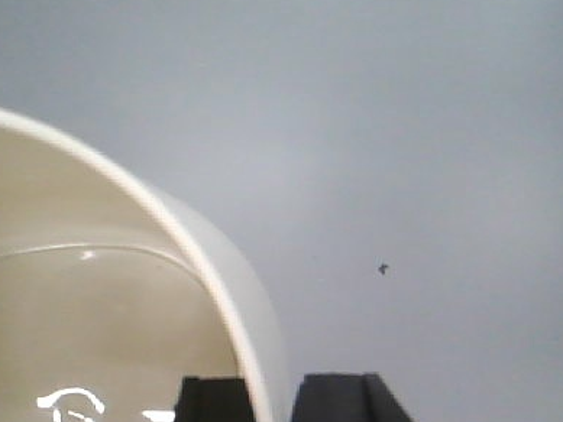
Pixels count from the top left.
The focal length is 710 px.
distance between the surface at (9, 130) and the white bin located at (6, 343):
0.07 meters
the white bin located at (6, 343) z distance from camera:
0.17 meters
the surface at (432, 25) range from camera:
1.82 meters
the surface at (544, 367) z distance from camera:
1.21 meters
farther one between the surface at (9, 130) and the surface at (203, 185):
the surface at (203, 185)
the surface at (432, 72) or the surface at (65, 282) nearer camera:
the surface at (65, 282)
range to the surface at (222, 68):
1.71 meters
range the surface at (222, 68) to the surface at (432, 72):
0.50 meters
